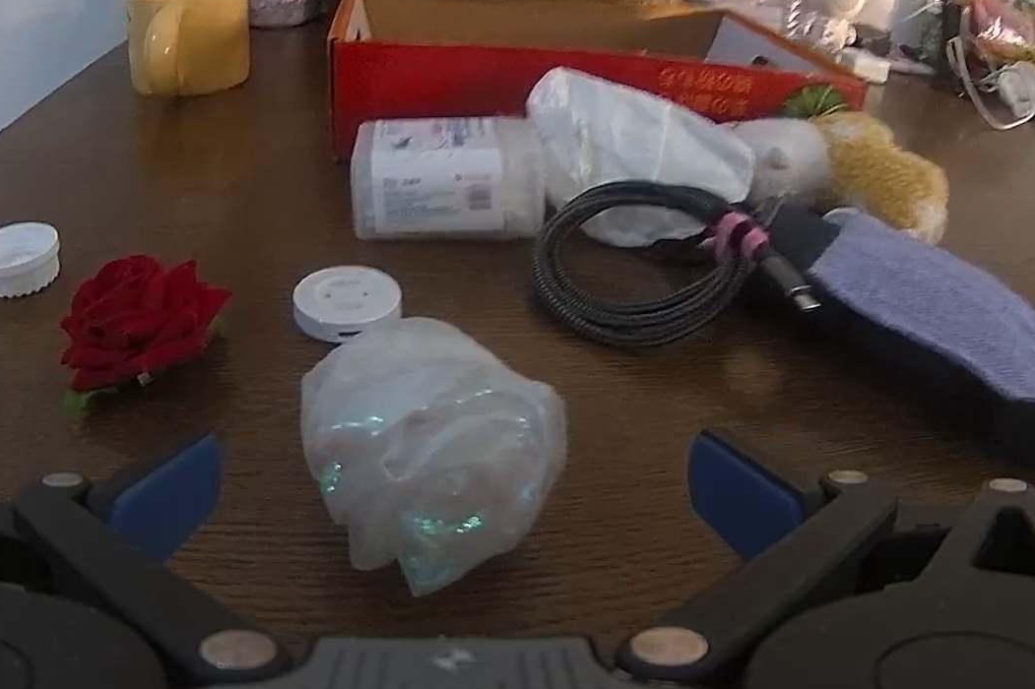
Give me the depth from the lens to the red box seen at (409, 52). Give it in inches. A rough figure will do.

roughly 15 in

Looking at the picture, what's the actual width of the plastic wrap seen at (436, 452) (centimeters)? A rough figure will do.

roughly 6 cm

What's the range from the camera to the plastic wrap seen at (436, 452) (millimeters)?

roughly 143 mm

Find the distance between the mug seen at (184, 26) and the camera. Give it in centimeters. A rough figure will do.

roughly 48 cm

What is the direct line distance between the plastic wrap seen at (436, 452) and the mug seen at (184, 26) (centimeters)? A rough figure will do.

roughly 43 cm

